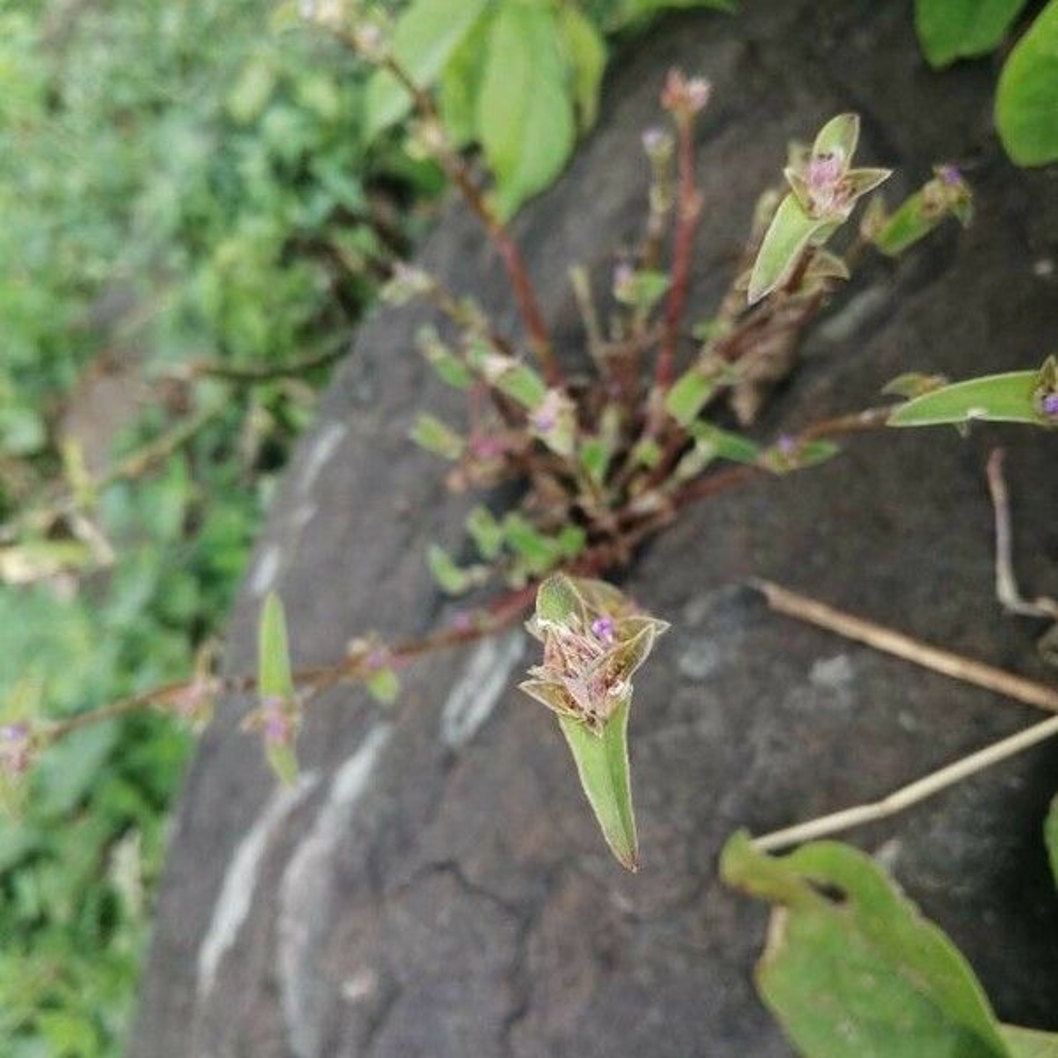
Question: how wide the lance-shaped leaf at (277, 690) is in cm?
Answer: 0.6cm.

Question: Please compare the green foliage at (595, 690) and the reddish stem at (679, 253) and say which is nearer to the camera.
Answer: The green foliage.

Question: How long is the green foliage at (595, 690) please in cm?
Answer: 3.8cm.

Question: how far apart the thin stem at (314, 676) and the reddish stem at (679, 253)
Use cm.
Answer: 10.4cm.

